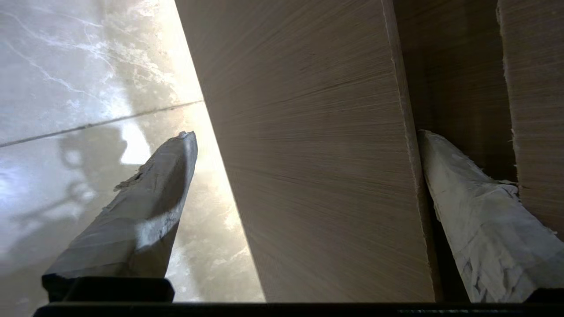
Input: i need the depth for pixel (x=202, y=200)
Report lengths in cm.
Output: From the lens, pixel (x=202, y=200) is about 54.3 centimetres away.
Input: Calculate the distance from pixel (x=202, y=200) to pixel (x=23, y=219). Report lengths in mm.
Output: Pixel (x=202, y=200) and pixel (x=23, y=219) are 266 millimetres apart.
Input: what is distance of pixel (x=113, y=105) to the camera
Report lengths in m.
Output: The camera sees pixel (x=113, y=105) at a depth of 0.473 metres.
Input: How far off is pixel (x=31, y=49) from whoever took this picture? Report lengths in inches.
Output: Pixel (x=31, y=49) lies at roughly 16.6 inches from the camera.
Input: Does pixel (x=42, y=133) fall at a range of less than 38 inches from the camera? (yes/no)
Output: yes
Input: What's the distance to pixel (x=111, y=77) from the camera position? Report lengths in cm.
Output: From the lens, pixel (x=111, y=77) is about 47.0 centimetres away.
